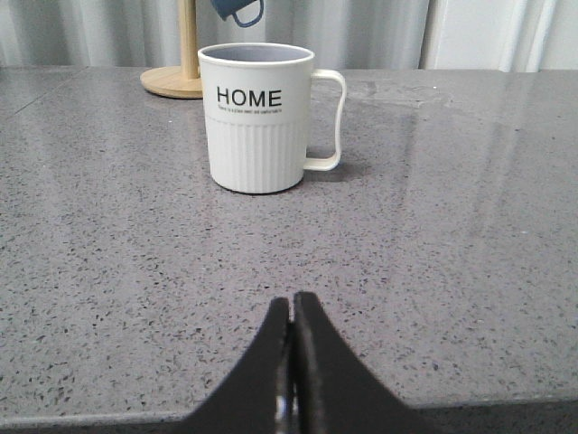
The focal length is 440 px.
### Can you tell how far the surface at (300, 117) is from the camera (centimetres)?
32.4

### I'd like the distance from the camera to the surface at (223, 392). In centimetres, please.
7.3

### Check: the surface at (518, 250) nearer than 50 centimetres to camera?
Yes.

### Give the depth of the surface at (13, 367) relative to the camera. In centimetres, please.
19.1

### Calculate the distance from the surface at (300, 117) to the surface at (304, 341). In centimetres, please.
25.2

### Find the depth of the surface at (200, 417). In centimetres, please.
6.6

